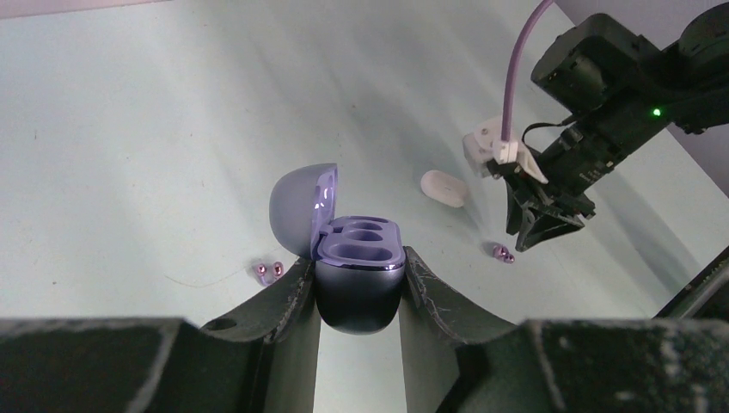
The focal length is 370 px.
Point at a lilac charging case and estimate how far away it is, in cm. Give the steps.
Location: (350, 244)
Edges: (300, 168), (389, 322)
Apparent size = √((389 - 300)² + (322 - 168)²) = 178 px
True size ≈ 5.6 cm
Distance = focal length · true size / apparent size = 370 · 5.6 / 178 = 11.6 cm
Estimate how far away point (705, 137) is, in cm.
70.3
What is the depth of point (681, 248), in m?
0.58
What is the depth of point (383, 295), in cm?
10.9
